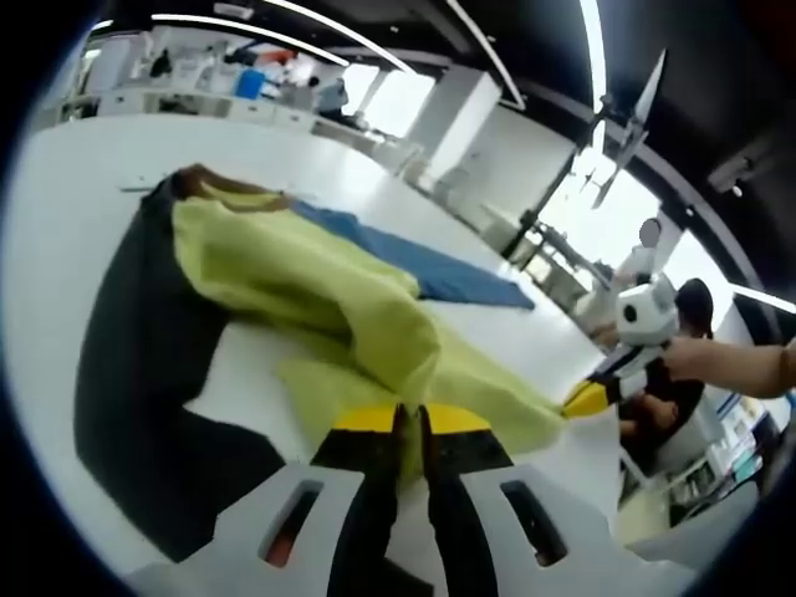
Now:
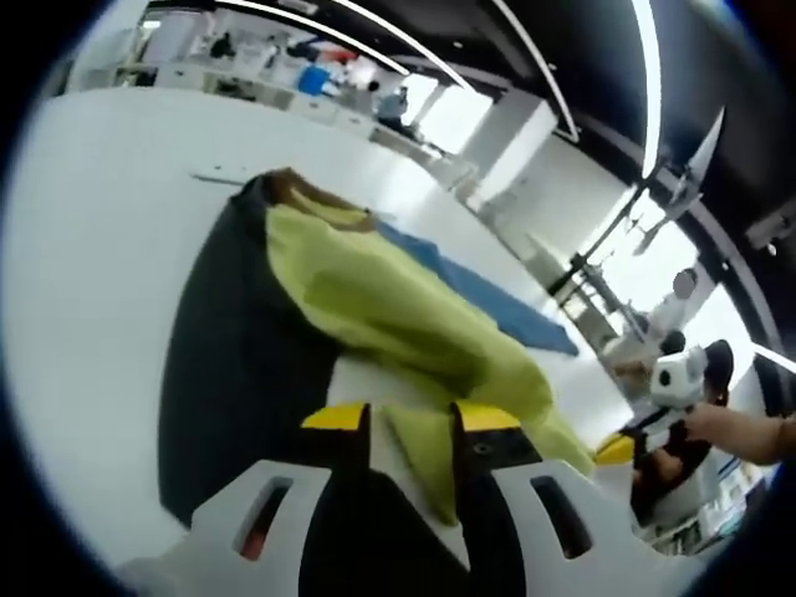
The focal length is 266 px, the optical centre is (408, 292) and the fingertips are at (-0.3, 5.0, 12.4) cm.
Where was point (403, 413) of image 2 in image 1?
[294, 370]
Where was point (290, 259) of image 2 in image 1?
[192, 244]
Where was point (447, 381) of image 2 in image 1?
[338, 337]
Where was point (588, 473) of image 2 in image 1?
[556, 433]
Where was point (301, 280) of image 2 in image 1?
[199, 261]
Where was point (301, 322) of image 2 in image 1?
[196, 296]
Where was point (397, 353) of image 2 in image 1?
[287, 315]
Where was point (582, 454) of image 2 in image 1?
[541, 410]
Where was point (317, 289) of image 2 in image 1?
[212, 266]
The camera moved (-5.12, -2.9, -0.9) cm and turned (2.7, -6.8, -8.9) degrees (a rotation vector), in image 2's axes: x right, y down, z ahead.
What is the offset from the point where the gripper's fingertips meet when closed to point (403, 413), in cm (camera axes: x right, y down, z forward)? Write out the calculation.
In image 1: (294, 370)
Lens distortion: too large to triangulate
Estimated depth ≈ 14.0 cm
Right of the camera ≈ -0.3 cm
Down from the camera ≈ 6.9 cm
From the fingertips = (right, down, depth) - fingertips = (-0.3, 6.9, 14.0) - (-0.3, 5.0, 12.4) = (0.0, 1.9, 1.6) cm
Between the fingers? no
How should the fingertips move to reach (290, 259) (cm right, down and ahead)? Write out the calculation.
In image 1: (192, 244)
Lens distortion: too large to triangulate
Estimated depth ≈ 16.9 cm
Right of the camera ≈ -8.2 cm
Down from the camera ≈ -2.3 cm
From the fingertips = (right, down, depth) - fingertips = (-8.2, -2.3, 16.9) - (-0.3, 5.0, 12.4) = (-7.9, -7.3, 4.5) cm
Between the fingers? no
